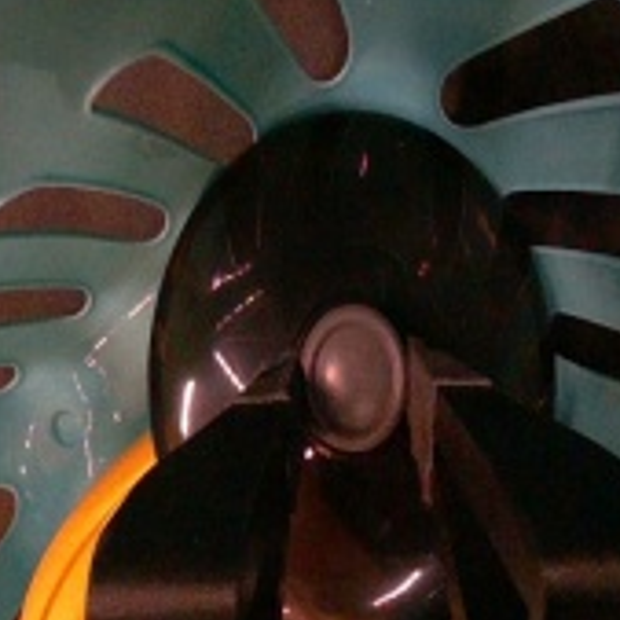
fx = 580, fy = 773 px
<question>Which is closer to the camera if you compare the pot lid at (357, 280) and the teal basket at (64, 60)?</question>
<answer>The teal basket</answer>
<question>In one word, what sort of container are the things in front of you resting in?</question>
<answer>Basket</answer>
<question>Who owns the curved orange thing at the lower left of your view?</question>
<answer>I can't tell from the photo who owns it.</answer>
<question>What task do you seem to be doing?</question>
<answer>Picking up or placing a dark lid by its knob</answer>
